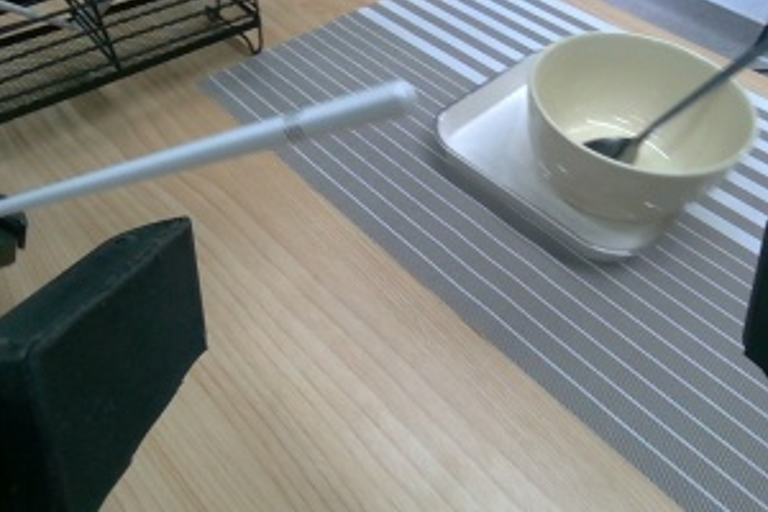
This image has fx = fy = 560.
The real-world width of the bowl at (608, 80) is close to 11.6 cm.
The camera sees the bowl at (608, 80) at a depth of 34.4 cm.
